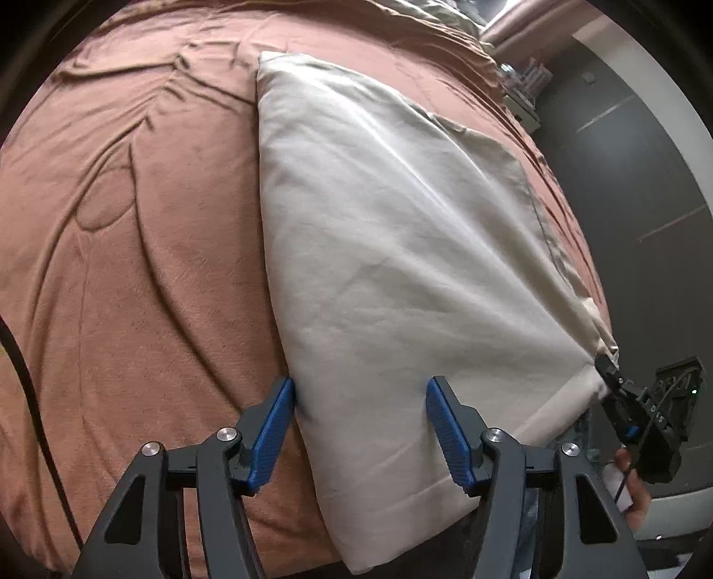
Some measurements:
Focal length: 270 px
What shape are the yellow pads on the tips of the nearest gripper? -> The pads are blue, not yellow.
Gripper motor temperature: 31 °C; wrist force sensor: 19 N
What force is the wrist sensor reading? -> The wrist force sensor reads 19 N.
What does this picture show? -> A pale beige piece of cloth lies across a rust-brown bed cover, with black grippers near its edges.
What's the range from the camera to the rust-brown bed cover at column 133, row 267, in millimeters? Just the number. -> 115
Estimate the distance from the camera to the large beige garment at column 401, row 249. I need it in millimeters. Just the number. -> 132
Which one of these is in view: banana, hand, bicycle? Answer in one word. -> Hand
Taking depth into account, what's the distance between the large beige garment at column 401, row 249 and the rust-brown bed cover at column 133, row 267, in millimeters? Just the number. -> 149
